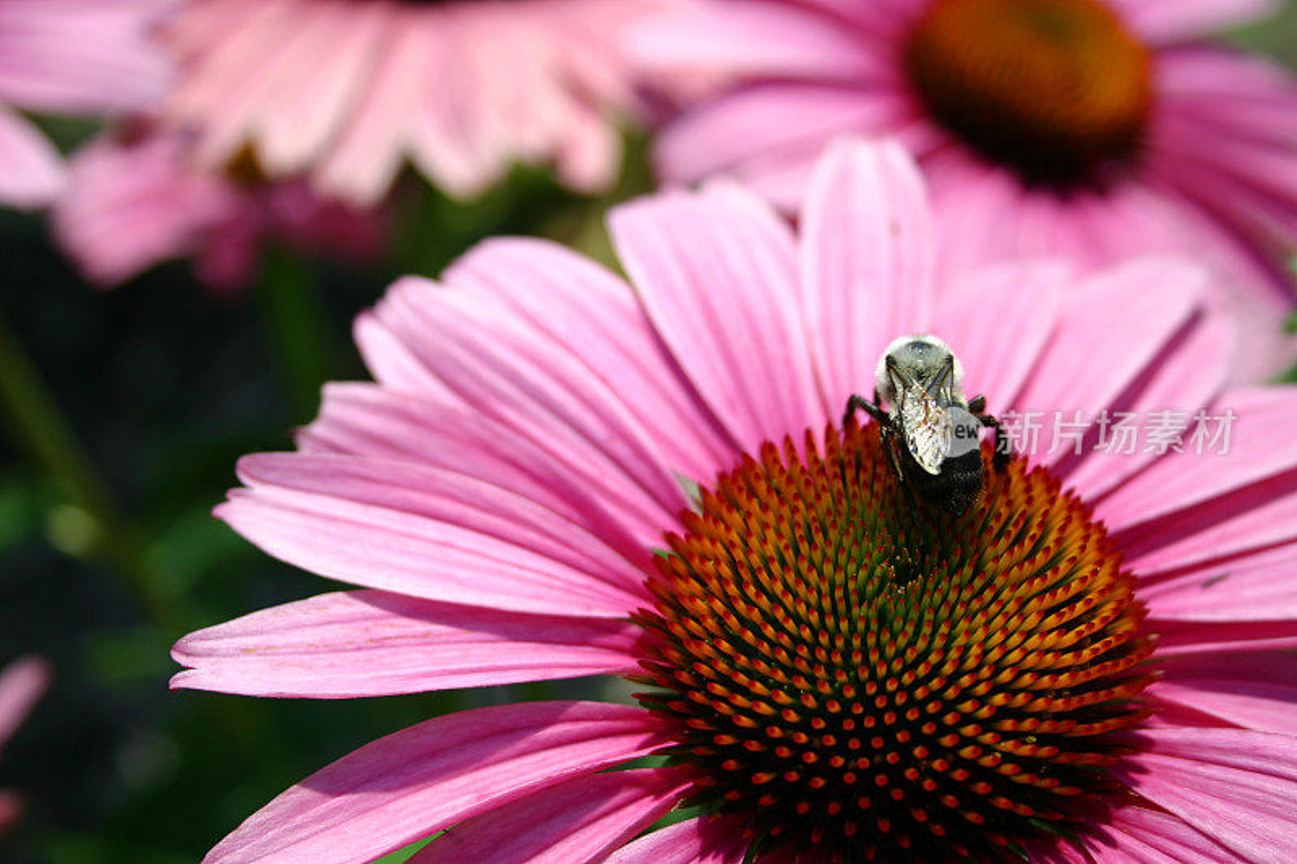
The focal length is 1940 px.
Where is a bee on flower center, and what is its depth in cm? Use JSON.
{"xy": [929, 422], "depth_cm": 14.9}
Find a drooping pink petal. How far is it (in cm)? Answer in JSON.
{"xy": [396, 647], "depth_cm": 14.0}
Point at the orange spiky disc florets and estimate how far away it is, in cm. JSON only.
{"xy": [892, 652], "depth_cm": 14.6}
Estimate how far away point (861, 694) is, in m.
0.15
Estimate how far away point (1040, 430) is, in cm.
16.8
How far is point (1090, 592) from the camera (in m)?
0.15
